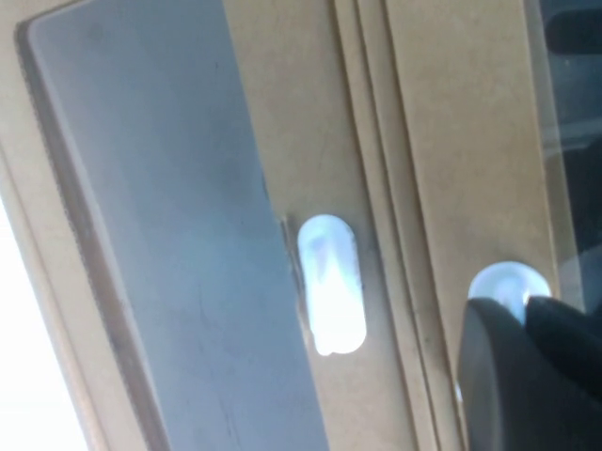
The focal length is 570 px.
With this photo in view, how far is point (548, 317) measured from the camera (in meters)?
0.099

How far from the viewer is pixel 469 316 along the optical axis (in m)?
0.113

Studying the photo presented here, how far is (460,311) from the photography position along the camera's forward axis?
0.125m

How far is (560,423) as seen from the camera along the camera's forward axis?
4.5cm

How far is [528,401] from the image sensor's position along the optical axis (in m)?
0.047

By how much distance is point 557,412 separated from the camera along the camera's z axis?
0.045 meters

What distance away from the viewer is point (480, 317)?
0.341 feet

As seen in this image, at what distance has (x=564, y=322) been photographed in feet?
0.311
